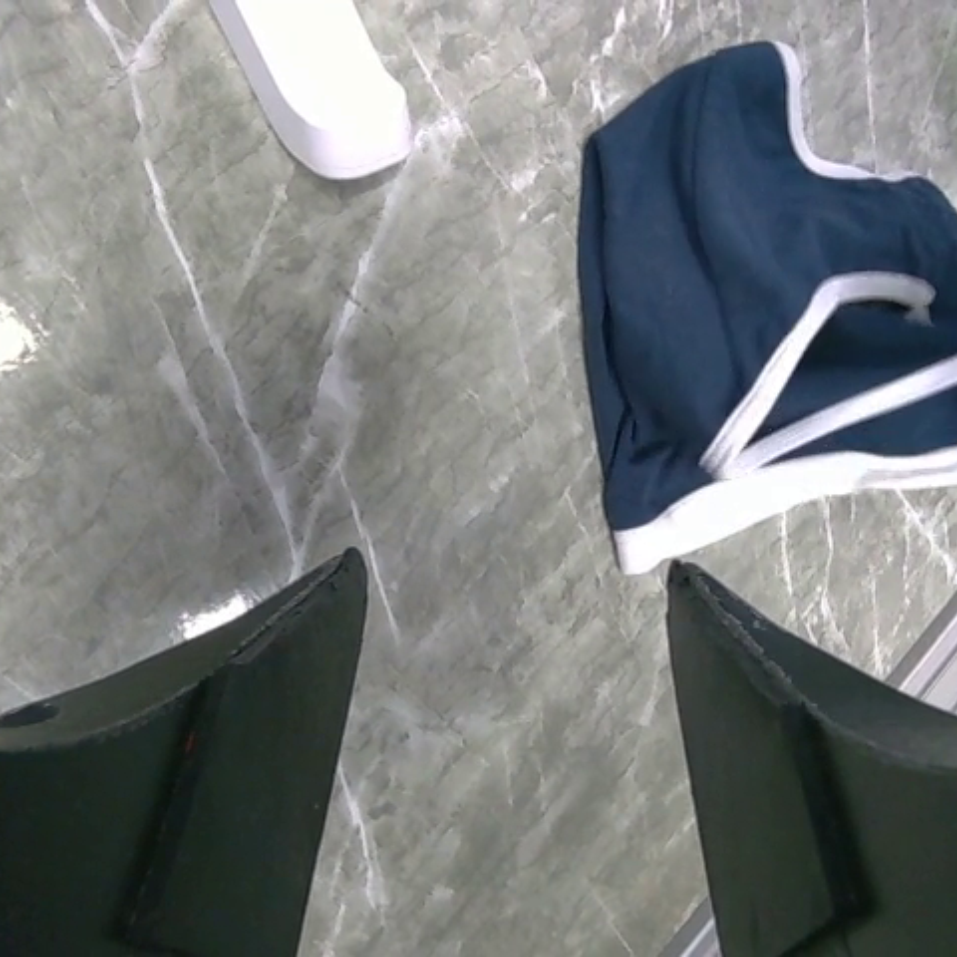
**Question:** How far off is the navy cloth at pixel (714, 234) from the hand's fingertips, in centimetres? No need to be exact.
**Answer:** 16 centimetres.

